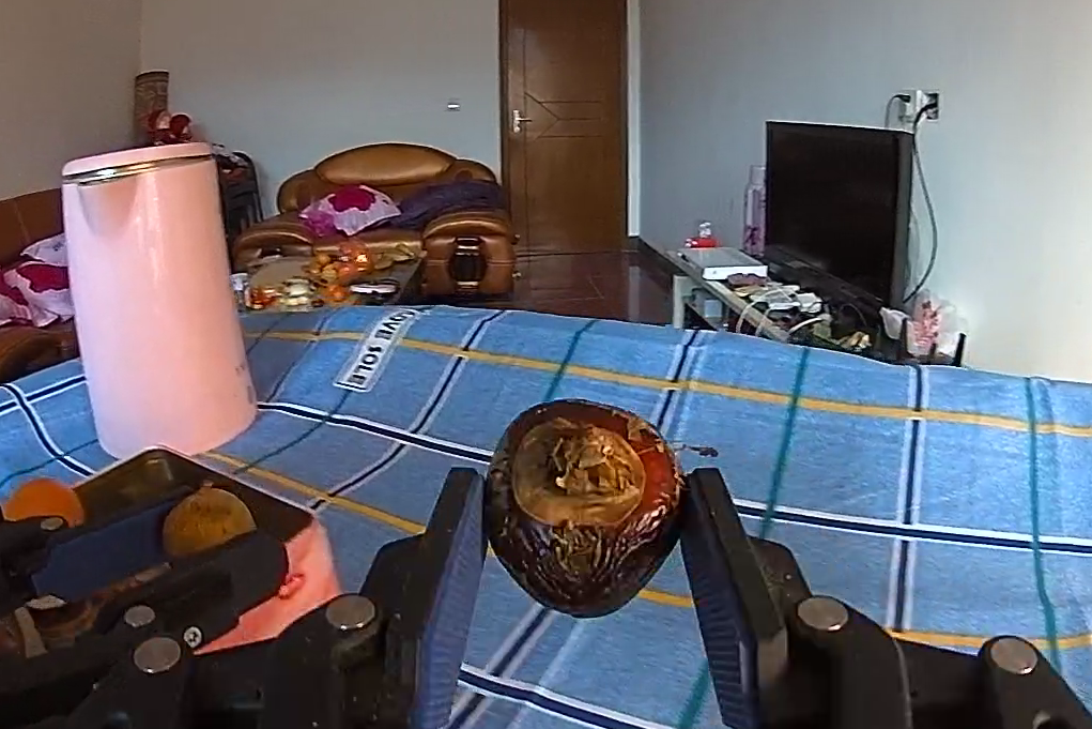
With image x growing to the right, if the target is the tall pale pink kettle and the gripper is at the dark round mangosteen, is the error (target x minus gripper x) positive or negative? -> negative
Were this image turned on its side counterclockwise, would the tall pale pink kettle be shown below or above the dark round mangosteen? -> below
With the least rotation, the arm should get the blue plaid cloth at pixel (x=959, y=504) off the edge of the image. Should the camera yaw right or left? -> left
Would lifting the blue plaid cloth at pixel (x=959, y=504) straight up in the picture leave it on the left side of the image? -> no
